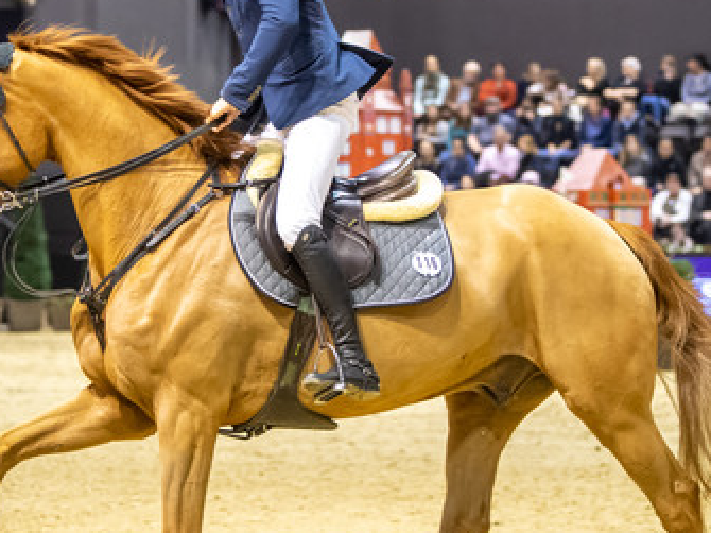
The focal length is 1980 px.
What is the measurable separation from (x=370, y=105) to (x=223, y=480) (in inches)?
517

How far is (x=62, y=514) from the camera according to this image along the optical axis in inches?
476

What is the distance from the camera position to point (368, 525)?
1161cm

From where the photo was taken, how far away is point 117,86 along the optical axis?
7.91 metres

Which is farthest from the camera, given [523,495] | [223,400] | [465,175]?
[465,175]

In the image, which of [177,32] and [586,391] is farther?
[177,32]

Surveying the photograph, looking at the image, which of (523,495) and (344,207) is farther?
(523,495)

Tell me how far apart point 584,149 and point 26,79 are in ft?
66.2

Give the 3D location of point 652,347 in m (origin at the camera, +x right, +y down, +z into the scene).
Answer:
(1.19, 0.32, 7.98)

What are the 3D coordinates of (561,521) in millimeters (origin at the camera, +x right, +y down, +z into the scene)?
(1229, 1521, 11853)

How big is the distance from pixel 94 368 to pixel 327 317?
0.93 m

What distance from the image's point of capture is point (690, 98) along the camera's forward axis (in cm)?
2876

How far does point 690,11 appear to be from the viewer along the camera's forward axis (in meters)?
30.1

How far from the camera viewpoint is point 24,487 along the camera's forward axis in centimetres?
1352

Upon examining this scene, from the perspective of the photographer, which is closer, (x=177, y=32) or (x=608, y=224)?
(x=608, y=224)

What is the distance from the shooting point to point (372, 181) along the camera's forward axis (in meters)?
7.97

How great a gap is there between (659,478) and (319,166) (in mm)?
1857

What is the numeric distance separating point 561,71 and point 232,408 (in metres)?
24.5

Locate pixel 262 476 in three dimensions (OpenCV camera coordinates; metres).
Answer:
(-0.66, 1.49, 14.02)

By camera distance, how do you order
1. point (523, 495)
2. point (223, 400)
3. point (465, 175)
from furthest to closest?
point (465, 175) → point (523, 495) → point (223, 400)

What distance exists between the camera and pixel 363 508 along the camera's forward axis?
12.3 meters

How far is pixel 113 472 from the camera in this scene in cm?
1431

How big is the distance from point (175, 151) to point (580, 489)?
243 inches
